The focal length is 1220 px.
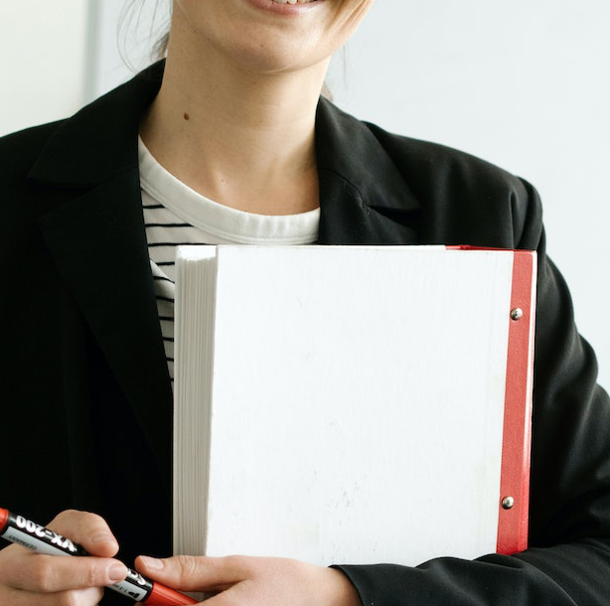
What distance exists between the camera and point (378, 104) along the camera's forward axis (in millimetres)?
1615

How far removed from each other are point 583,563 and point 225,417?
11.5 inches

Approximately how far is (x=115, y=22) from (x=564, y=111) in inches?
23.7

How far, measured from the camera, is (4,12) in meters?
2.18

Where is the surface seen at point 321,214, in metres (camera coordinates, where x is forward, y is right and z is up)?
(0.90, 0.01, 0.07)

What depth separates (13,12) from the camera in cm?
218

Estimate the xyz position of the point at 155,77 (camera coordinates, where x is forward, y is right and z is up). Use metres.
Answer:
(0.98, -0.12, 0.18)

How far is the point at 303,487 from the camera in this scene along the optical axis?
732 millimetres

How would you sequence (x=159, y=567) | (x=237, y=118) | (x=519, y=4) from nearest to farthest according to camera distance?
1. (x=159, y=567)
2. (x=237, y=118)
3. (x=519, y=4)

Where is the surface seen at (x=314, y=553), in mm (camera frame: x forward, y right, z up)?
(745, 5, -149)

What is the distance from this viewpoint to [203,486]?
71 cm

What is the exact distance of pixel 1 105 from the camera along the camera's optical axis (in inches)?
86.2

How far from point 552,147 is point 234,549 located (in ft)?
3.35

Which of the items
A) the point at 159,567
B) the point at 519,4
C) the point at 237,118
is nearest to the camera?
the point at 159,567

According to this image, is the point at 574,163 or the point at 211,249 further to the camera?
the point at 574,163

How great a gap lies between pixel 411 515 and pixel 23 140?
1.34ft

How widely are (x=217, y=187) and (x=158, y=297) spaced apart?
10 cm

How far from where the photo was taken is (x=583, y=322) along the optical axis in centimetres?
161

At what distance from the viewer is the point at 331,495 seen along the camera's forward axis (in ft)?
2.44

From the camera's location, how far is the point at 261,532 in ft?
2.38

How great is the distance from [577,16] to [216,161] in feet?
2.80

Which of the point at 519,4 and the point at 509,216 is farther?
the point at 519,4

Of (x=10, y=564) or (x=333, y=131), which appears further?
(x=333, y=131)
